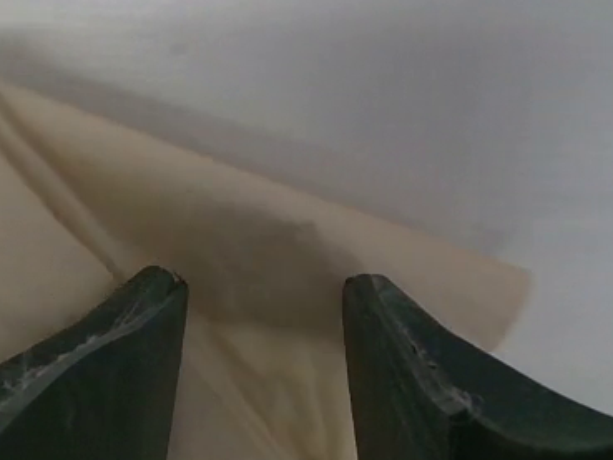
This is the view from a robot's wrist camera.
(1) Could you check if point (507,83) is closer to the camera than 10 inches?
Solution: yes
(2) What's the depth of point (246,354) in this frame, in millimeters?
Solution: It's about 172 millimeters away.
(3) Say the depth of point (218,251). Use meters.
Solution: 0.167 meters, roughly.
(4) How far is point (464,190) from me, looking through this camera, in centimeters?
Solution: Approximately 19.1 centimeters.
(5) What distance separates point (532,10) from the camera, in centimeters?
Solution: 17.1 centimeters from the camera.
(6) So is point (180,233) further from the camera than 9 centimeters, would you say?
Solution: yes
